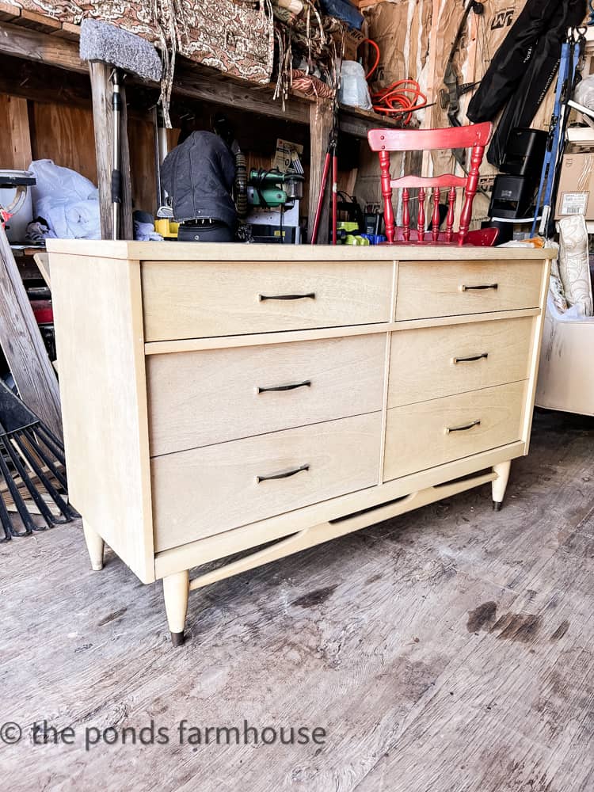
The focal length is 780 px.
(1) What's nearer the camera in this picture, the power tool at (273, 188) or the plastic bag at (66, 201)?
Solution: the plastic bag
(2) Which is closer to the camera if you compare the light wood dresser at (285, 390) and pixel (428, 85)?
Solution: the light wood dresser at (285, 390)
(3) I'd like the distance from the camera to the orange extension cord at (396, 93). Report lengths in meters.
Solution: approx. 4.05 m
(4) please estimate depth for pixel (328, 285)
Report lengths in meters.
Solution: approx. 1.80 m
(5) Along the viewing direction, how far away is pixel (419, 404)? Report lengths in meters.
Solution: approx. 2.04 m
